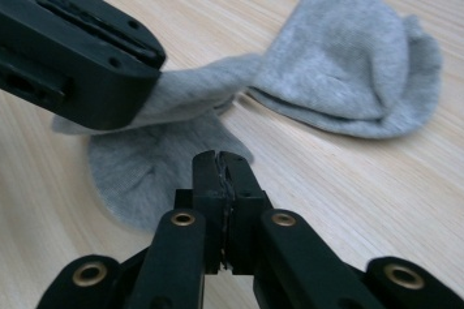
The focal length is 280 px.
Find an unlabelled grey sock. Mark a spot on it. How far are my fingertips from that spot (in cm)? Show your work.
Where the fingertips would meet: pixel (214, 172), depth ≈ 11.2 cm
Unlabelled grey sock: pixel (348, 74), depth ≈ 14.4 cm
Ahead = object depth - fingertip depth = 14.4 - 11.2 = 3.2 cm
Right of the fingertips ≈ 7.1 cm
Down from the fingertips ≈ -4.8 cm
Straight-line distance = sqrt(ahead^2 + right^2 + down^2) = sqrt(3.2^2 + 7.1^2 + (-4.8)^2) = 9.1 cm
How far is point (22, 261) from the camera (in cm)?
12.1
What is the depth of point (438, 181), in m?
0.126
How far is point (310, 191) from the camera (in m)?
0.128
